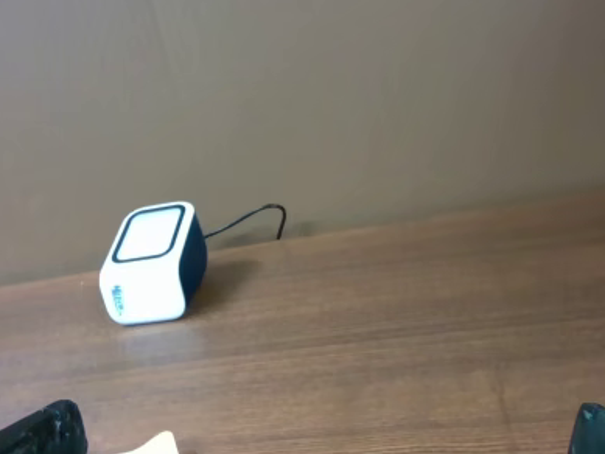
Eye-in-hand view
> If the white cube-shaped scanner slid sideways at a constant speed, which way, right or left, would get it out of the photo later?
right
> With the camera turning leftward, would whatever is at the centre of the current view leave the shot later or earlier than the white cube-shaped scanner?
earlier
